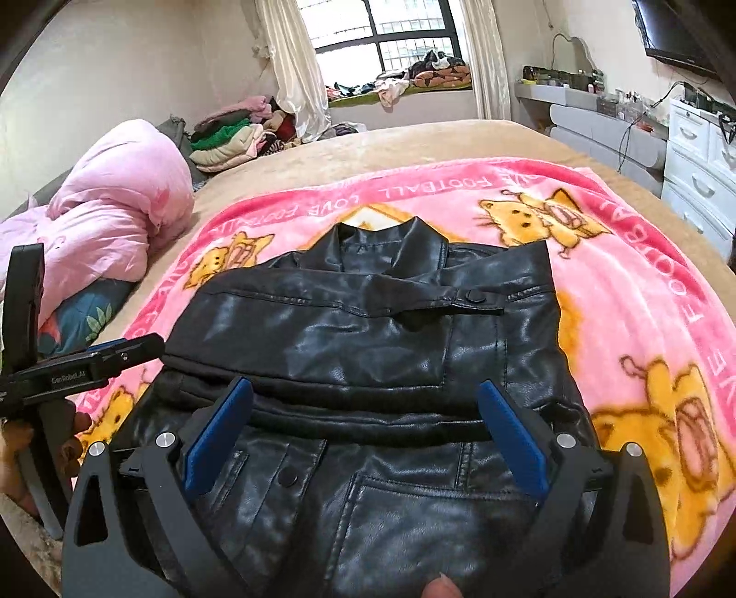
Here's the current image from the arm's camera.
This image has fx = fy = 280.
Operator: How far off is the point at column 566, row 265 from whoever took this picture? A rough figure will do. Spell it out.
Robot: twenty-nine centimetres
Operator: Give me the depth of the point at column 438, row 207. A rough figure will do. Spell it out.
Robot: forty-six centimetres
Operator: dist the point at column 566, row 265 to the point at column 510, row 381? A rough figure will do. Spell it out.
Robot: twenty-one centimetres
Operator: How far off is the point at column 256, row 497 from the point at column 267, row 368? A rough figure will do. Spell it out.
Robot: eleven centimetres
